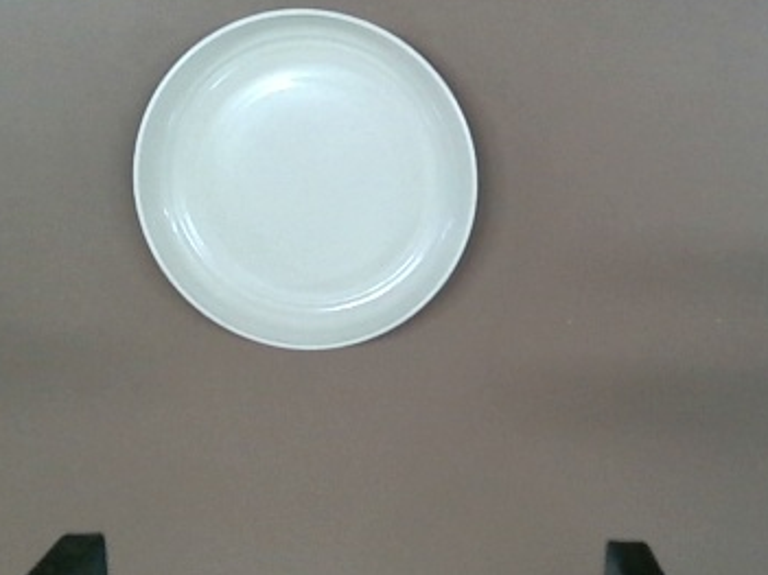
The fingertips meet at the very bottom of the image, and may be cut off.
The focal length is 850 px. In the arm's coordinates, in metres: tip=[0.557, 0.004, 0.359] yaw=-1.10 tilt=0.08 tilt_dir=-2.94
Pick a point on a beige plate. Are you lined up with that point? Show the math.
Beige plate: at (307, 178)
Spot straight below the gripper: (407, 235)
Error right in the image: about -0.060 m
Error up in the image: about 0.035 m
Image right, in the arm's axes = (cos(yaw), sin(yaw)) = (cos(-1.10), sin(-1.10)) = (0.454, -0.891)
Image up, in the arm's axes = (-sin(yaw), cos(yaw)) = (0.891, 0.454)
Move = error right * image right + error up * image up = -0.060 * (0.454, -0.891) + 0.035 * (0.891, 0.454) = (0.004, 0.069) m
Goal = tip + move = (0.557, 0.004) + (0.004, 0.069) = (0.561, 0.073) m
Length of the move = sqrt(0.004^2 + 0.069^2) = 0.069 m
Lined up (within 0.02 m)? 0.069 >= 0.02, so no
